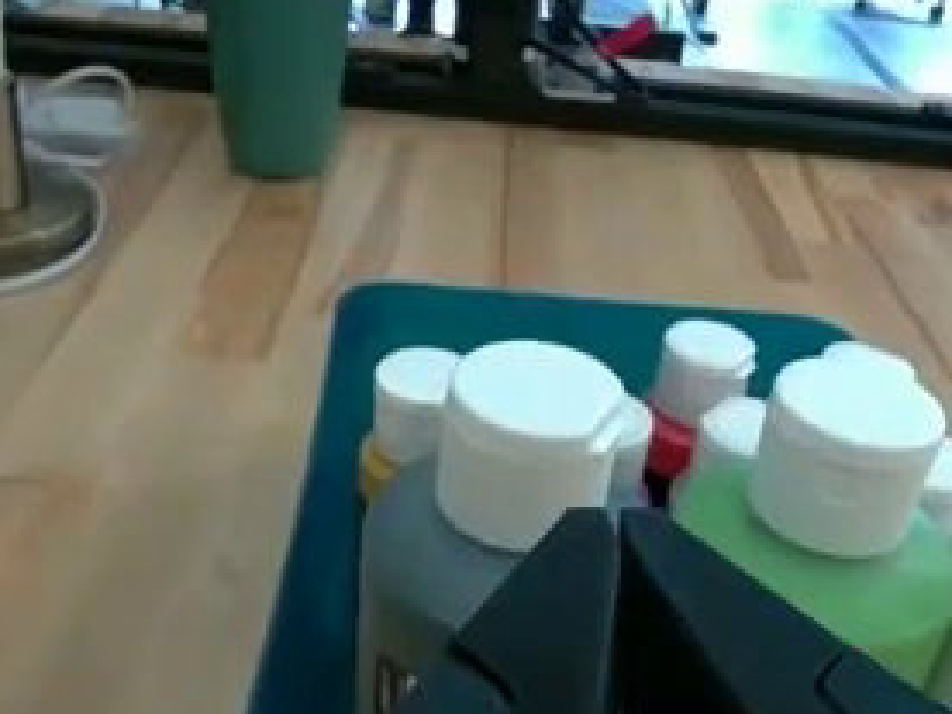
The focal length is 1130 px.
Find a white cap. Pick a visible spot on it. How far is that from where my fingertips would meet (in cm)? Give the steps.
Where the fingertips would meet: at (641, 566), depth ≈ 10.9 cm
White cap: at (857, 422), depth ≈ 17.2 cm
Forward = object depth − fingertip depth = 17.2 − 10.9 = 6.3 cm
Right of the fingertips ≈ 3.9 cm
Down from the fingertips ≈ -1.1 cm
Distance = √(forward² + right² + down²) = √(6.3² + 3.9² + (-1.1)²) = 7.5 cm
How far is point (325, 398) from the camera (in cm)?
34.8
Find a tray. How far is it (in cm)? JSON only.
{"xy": [394, 315], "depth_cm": 40.1}
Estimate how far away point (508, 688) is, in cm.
6.9
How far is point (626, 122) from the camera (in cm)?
76.5
